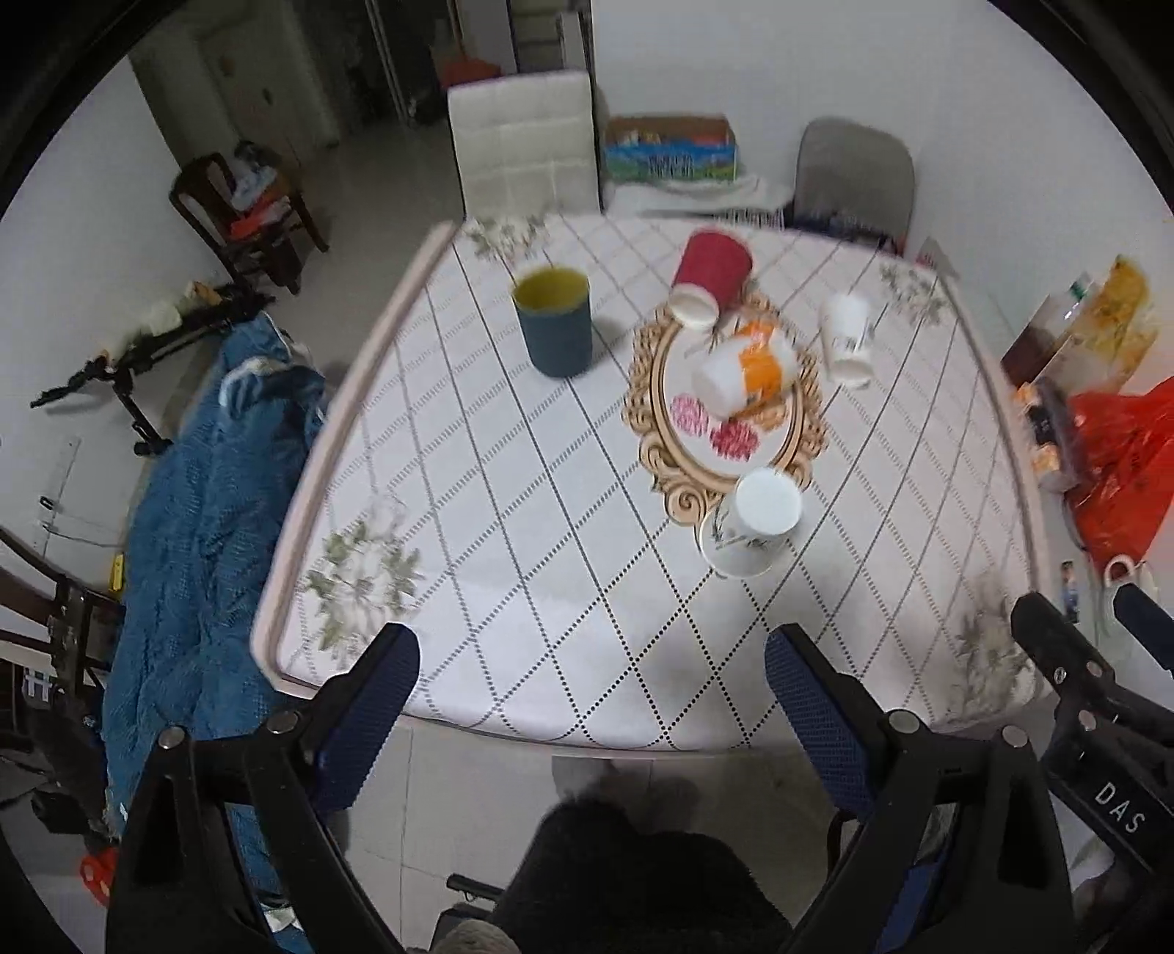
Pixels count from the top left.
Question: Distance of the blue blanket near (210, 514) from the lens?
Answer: roughly 70.2 cm

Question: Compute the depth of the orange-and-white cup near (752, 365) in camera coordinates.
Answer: roughly 38.0 cm

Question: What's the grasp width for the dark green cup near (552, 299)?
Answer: roughly 6.5 cm

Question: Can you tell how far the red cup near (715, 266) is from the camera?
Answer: roughly 44.2 cm

